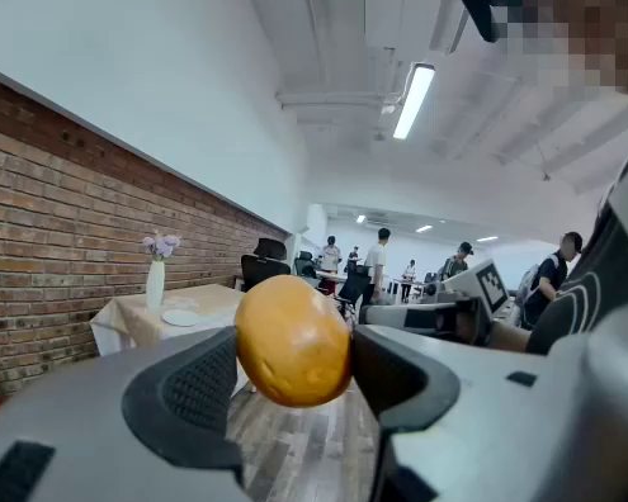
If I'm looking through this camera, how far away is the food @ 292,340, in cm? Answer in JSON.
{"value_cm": 8.3}
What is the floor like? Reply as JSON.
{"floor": "wood-look planks"}
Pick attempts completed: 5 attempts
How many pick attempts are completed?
5 pick attempts have been completed.
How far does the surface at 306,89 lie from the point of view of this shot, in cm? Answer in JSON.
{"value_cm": 205.5}
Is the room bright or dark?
Brightly lit
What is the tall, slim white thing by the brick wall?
It is a white vase holding pale purple flowers.
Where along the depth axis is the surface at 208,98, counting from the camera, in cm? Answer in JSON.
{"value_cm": 88.2}
